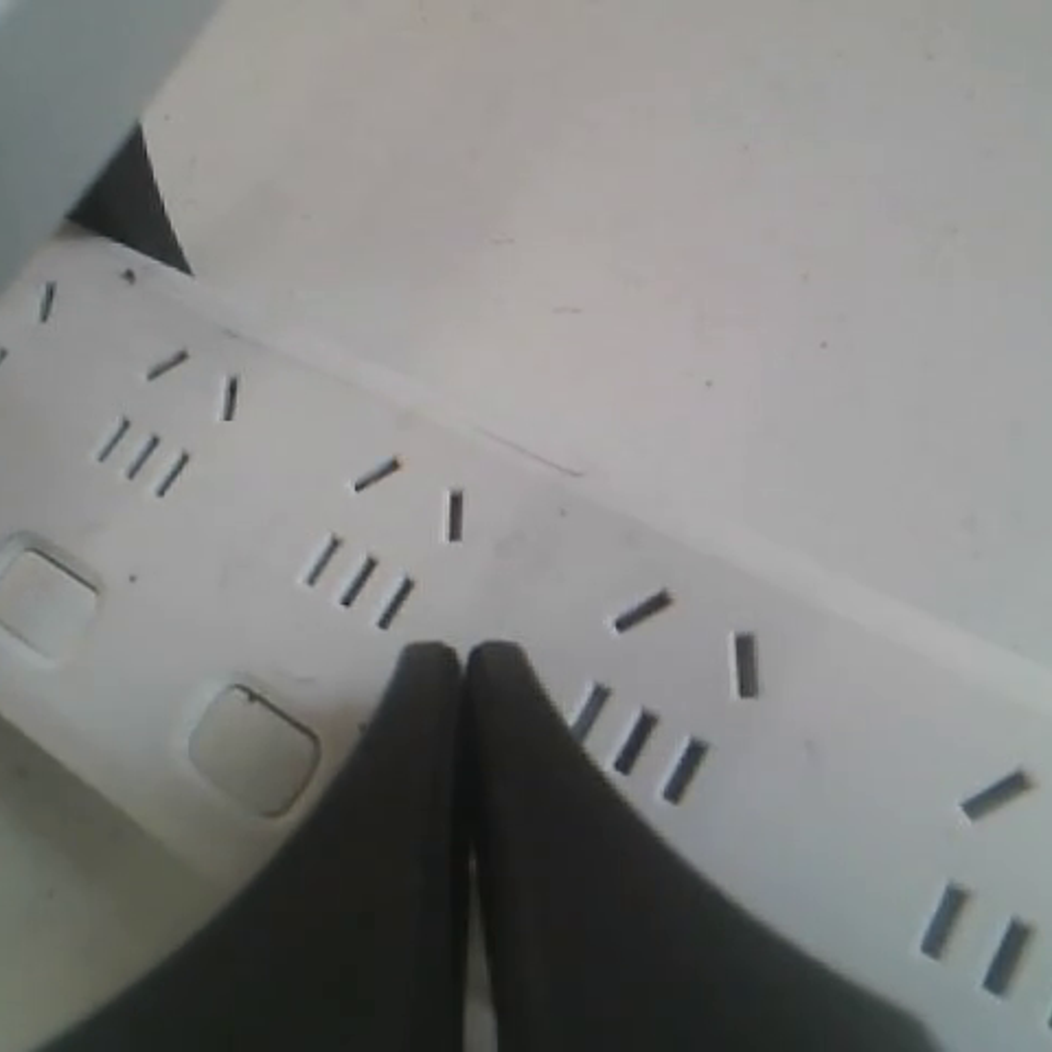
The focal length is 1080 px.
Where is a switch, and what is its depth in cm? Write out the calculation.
Location: (253, 750)
Edges: (204, 716), (301, 788)
Apparent size = sqrt((301 - 204)**2 + (788 - 716)**2) = 121 px
Actual size ~ 1.5 cm
Distance from the camera = focal length * actual size / apparent size = 1080 * 1.5 / 121 = 13.4 cm
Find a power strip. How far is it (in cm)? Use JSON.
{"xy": [165, 535], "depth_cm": 13.8}
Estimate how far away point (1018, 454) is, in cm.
14.9
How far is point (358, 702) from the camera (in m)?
0.12
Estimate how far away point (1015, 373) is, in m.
0.15
